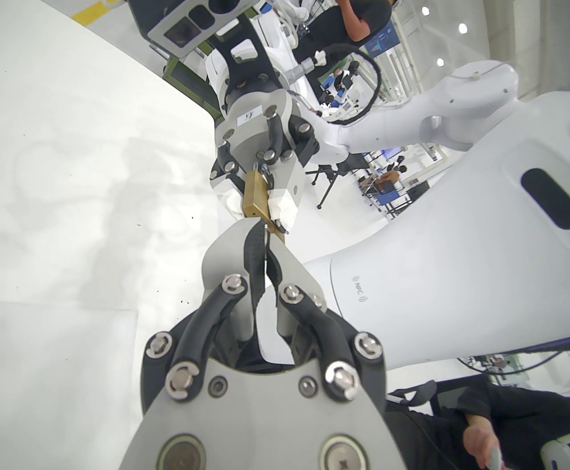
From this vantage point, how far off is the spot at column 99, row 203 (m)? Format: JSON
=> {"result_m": 0.274}
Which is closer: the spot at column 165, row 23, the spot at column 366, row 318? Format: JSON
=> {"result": "spot at column 165, row 23"}
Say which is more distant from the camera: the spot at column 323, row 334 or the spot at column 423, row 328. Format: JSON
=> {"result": "spot at column 423, row 328"}
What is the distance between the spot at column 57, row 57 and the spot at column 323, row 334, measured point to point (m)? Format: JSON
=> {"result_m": 0.557}
